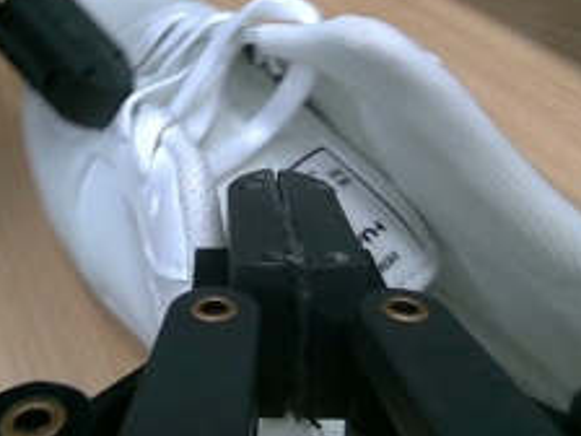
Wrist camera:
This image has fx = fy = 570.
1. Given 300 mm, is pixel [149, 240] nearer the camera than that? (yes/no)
yes
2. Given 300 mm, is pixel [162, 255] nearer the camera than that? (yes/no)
yes
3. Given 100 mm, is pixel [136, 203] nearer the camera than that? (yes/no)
no
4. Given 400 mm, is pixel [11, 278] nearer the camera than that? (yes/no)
yes
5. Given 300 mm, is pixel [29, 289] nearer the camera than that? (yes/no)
yes
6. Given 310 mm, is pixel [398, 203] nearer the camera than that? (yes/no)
yes
